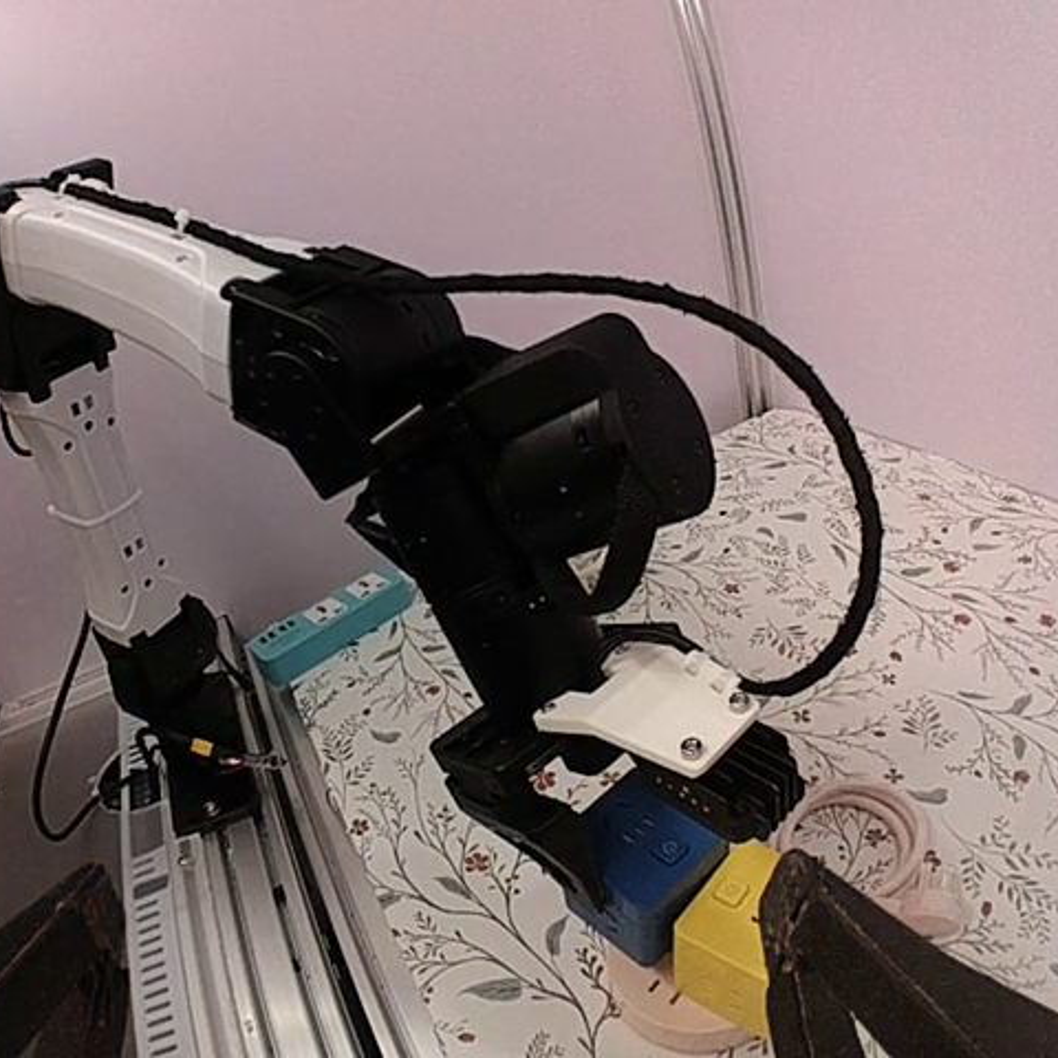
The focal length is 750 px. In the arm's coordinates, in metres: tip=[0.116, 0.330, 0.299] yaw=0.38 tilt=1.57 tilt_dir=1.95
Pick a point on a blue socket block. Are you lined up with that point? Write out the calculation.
Blue socket block: at (657, 858)
Going straight down, the gripper lands: below the image
Offset right in the image ≈ 0.045 m
Offset up in the image ≈ 0.137 m
Image right, in the arm's axes = (cos(yaw), sin(yaw)) = (cos(0.38), sin(0.38)) = (0.929, 0.371)
Image up, in the arm's axes = (-sin(yaw), cos(yaw)) = (-0.371, 0.929)
Move = offset right × image right + offset up × image up = 0.045 × (0.929, 0.371) + 0.137 × (-0.371, 0.929) = (-0.009, 0.144) m
Goal = tip + move = (0.116, 0.330) + (-0.009, 0.144) = (0.107, 0.474) m
Distance to move = √((-0.009)² + 0.144²) = 0.144 m
Lined up (within 0.02 m)? 0.144 ≥ 0.02, so no
